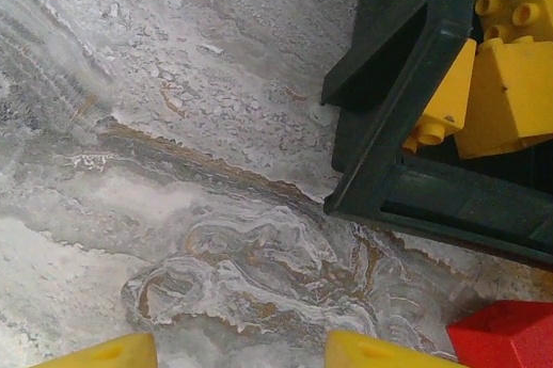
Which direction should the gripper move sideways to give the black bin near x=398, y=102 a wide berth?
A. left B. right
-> A
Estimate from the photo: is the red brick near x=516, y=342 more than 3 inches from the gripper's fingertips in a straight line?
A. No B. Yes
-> B
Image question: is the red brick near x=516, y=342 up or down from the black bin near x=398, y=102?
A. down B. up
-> A
